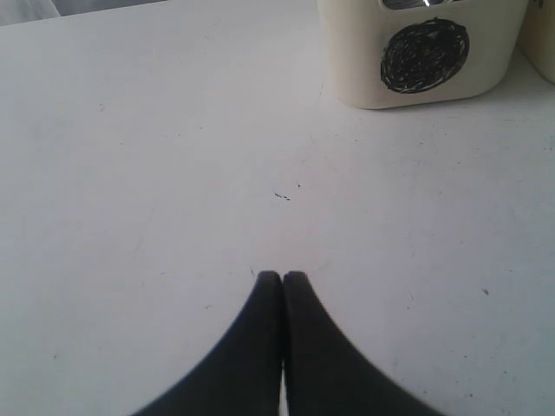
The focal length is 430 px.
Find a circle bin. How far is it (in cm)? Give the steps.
Pixel: (397, 52)
Opposite edges: (326, 54), (511, 54)
Apparent size = 511 - 326 = 185 px
Physical size: about 14.7 cm
Depth = focal length * physical size / apparent size = 430 * 14.7 / 185 = 34.2 cm
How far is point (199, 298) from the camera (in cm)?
27.1
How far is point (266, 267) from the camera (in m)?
0.280
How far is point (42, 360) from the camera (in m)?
0.257
